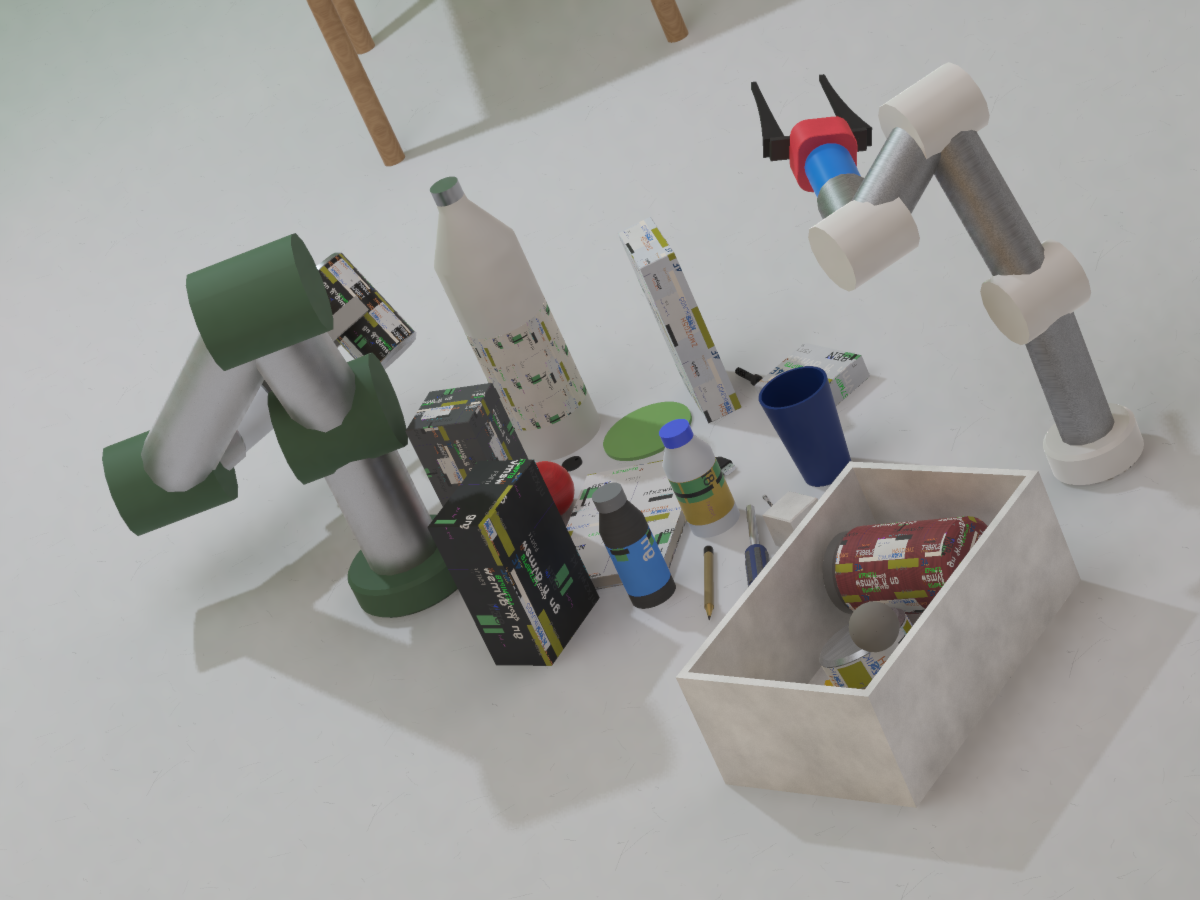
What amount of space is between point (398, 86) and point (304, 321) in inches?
54.04

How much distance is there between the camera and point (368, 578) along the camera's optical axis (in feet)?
11.617

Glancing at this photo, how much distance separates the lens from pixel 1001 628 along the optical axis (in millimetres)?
3048

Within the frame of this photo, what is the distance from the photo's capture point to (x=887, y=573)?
309.6 centimetres

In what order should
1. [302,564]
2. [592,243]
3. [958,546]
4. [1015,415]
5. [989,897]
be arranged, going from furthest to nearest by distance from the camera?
[592,243], [302,564], [1015,415], [958,546], [989,897]

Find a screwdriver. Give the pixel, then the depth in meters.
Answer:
(755, 549), 3.338 meters

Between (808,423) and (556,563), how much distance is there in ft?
0.891

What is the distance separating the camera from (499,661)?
3.380 metres

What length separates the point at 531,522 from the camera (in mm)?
3329

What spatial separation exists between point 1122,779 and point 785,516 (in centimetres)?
54.9

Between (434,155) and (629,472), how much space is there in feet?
3.118

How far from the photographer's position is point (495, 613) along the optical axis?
3.339m

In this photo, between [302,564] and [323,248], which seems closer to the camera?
[302,564]

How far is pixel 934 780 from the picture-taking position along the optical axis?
117.33 inches

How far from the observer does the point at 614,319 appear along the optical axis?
12.692ft

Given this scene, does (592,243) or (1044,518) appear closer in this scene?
(1044,518)

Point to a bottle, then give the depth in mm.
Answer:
(697,481), 3397 mm

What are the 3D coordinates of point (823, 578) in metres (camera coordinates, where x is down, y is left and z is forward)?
(0.113, -0.196, 3.153)

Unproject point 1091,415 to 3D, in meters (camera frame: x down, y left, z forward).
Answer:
(-0.031, -0.442, 3.234)
